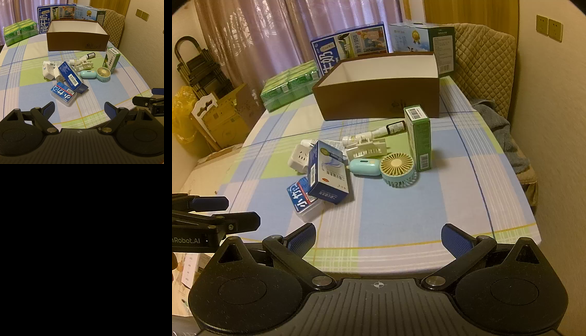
the green carton at x=419, y=136 distance from viewpoint - 31.4 centimeters
farther item, pixel x=277, y=96 vs pixel x=391, y=127 - pixel x=277, y=96
Distance (the green carton at x=419, y=136, pixel x=412, y=83) - 19.0 centimeters
pixel x=495, y=181 depth (from camera) - 32.9 centimeters
depth to pixel x=412, y=83 - 41.9 centimeters
pixel x=407, y=275 depth from viewpoint - 26.4 centimeters
pixel x=352, y=264/pixel x=471, y=82 closer to camera - pixel x=352, y=264
